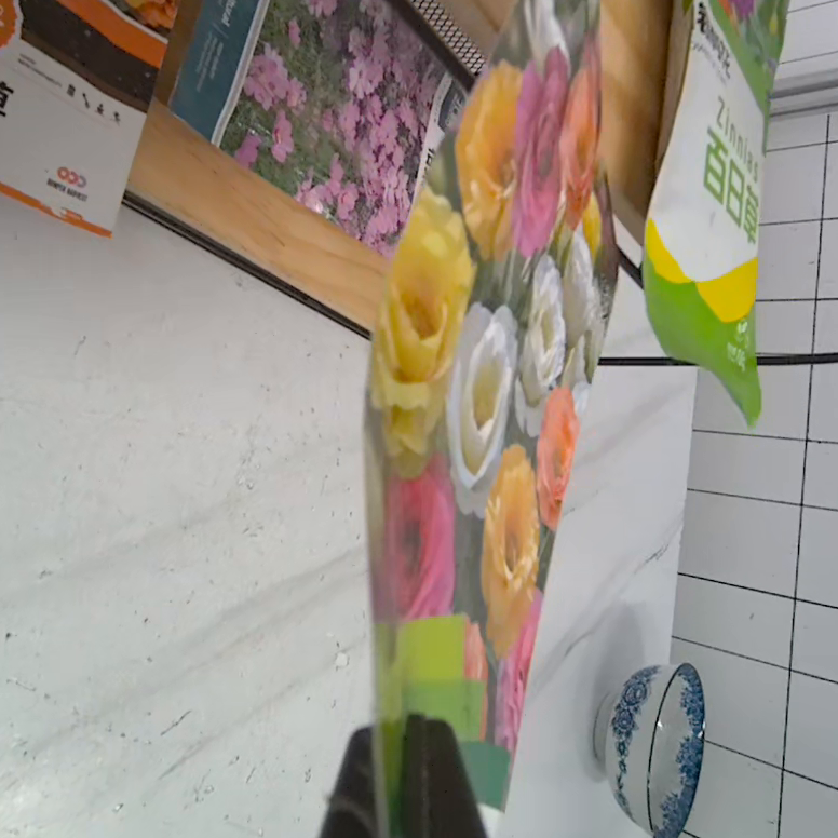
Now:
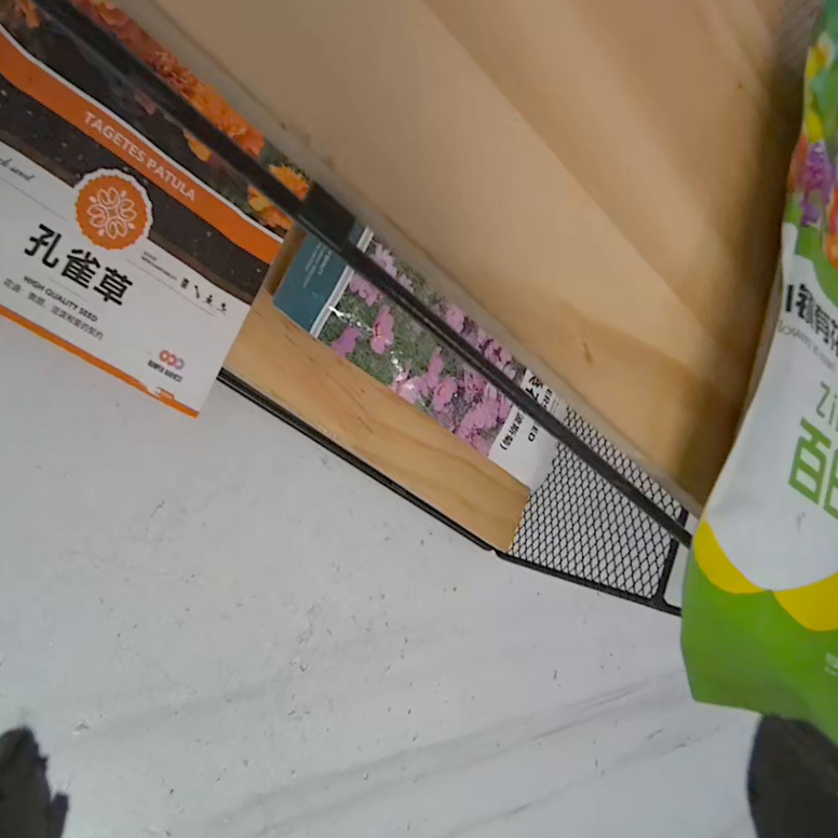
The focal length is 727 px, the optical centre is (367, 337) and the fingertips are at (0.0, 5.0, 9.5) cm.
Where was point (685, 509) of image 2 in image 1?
[620, 238]
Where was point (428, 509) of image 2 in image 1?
[343, 321]
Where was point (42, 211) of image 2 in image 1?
out of view
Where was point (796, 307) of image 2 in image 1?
[698, 23]
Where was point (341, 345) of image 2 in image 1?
[244, 154]
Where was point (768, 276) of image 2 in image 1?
[668, 1]
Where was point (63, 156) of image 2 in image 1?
out of view
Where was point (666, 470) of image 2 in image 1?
[616, 180]
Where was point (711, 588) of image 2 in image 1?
[658, 278]
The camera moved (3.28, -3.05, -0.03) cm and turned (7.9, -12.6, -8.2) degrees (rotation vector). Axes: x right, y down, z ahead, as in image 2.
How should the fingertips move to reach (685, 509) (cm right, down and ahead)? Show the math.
Same point in image 1: (620, 238)
Lens distortion: small, but non-square pixels can throw off triangulation
Depth by eye ≈ 19.9 cm
Right of the camera ≈ 8.7 cm
Down from the camera ≈ 4.4 cm
Offset = (right, down, depth) − fingertips = (8.7, 4.4, 19.9) − (0.0, 5.0, 9.5) = (8.7, -0.6, 10.4) cm
If I closed now, would that point be between the fingertips? no
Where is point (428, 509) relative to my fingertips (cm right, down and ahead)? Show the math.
Same point in image 1: (343, 321)
Lens distortion: small, but non-square pixels can throw off triangulation
Depth by eye ≈ 33.3 cm
Right of the camera ≈ 2.8 cm
Down from the camera ≈ 7.4 cm
Offset = (right, down, depth) − fingertips = (2.8, 7.4, 33.3) − (0.0, 5.0, 9.5) = (2.8, 2.4, 23.8) cm
If I closed now, would that point be between the fingertips? no
